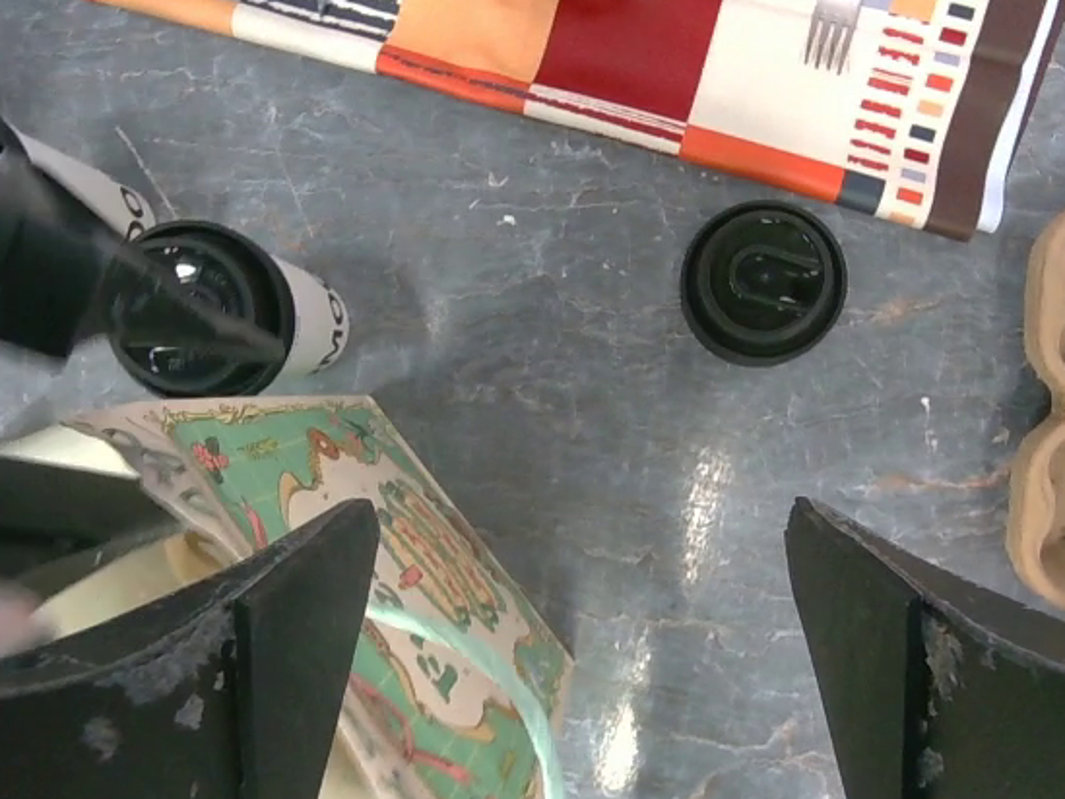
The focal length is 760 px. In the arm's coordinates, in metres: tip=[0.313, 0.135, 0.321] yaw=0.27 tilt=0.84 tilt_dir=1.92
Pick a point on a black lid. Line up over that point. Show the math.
Black lid: pixel (763, 284)
Where the gripper would land: (633, 433)
Offset right in the picture ≈ 0.070 m
Offset up in the picture ≈ 0.082 m
Picture right, in the arm's axes = (cos(yaw), sin(yaw)) = (cos(0.27), sin(0.27)) = (0.964, 0.267)
Picture up, in the arm's axes = (-sin(yaw), cos(yaw)) = (-0.267, 0.964)
Move = offset right × picture right + offset up × picture up = 0.070 × (0.964, 0.267) + 0.082 × (-0.267, 0.964) = (0.046, 0.098) m
New position = tip + move = (0.313, 0.135) + (0.046, 0.098) = (0.359, 0.233) m
Length of the move = √(0.046² + 0.098²) = 0.108 m
Lined up before moving (within 0.02 m)? 0.108 ≥ 0.02, so no
